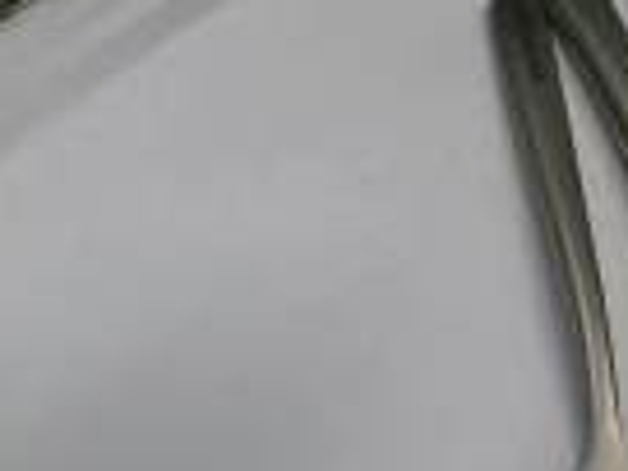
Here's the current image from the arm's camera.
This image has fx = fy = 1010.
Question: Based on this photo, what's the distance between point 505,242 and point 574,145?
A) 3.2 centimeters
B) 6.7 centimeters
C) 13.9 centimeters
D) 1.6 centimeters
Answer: A) 3.2 centimeters

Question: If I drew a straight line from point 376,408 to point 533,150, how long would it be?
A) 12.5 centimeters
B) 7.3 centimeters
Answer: B) 7.3 centimeters

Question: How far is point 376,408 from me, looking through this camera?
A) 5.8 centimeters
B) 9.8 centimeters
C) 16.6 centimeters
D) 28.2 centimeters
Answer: C) 16.6 centimeters

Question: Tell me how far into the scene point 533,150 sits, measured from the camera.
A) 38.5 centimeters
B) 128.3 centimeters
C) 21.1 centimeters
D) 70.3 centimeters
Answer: C) 21.1 centimeters

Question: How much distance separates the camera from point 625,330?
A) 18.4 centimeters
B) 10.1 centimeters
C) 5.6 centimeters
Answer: A) 18.4 centimeters

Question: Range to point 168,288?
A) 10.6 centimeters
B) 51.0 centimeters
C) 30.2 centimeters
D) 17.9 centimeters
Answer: D) 17.9 centimeters

